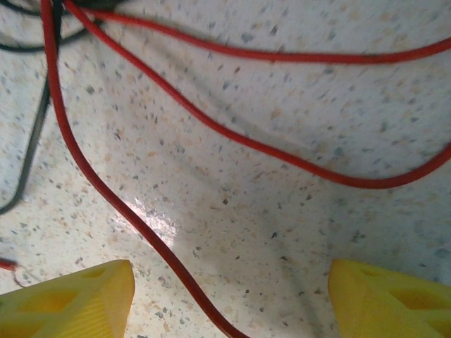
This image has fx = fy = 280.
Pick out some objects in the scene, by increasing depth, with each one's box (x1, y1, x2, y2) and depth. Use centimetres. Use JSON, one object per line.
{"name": "red cable", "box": [83, 9, 451, 65], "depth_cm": 8.7}
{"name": "black cable", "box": [0, 0, 63, 215], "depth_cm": 12.5}

